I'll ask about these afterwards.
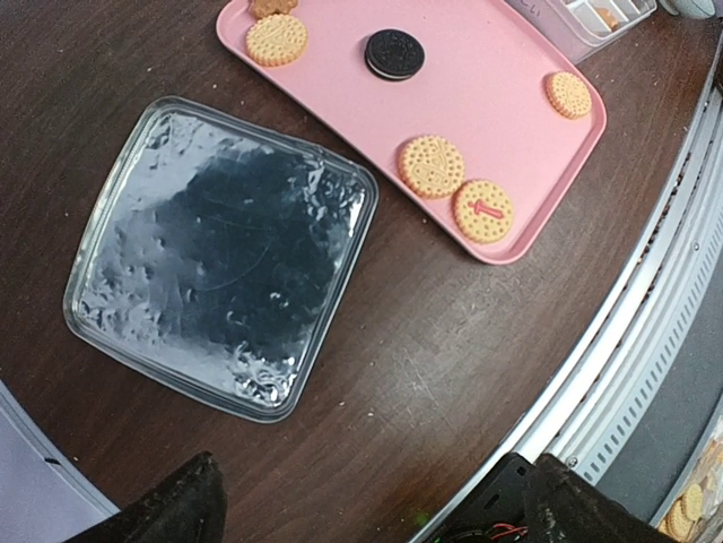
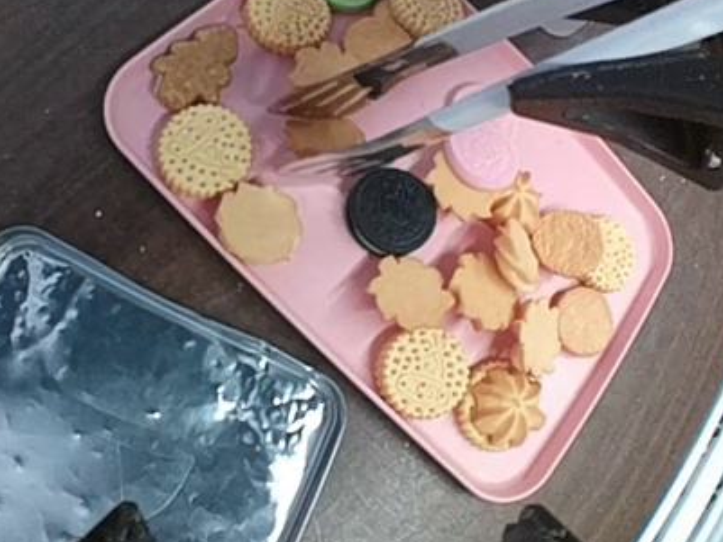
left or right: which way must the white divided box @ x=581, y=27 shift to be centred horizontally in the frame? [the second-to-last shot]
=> left
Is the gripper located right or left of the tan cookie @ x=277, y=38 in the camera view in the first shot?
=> right
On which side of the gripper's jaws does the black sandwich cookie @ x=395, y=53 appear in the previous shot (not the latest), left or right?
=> right
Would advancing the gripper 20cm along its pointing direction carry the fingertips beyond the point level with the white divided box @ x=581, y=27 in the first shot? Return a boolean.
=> false
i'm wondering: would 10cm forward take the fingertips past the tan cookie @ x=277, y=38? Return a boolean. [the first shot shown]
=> false
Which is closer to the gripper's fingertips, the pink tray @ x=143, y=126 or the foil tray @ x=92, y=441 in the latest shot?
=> foil tray
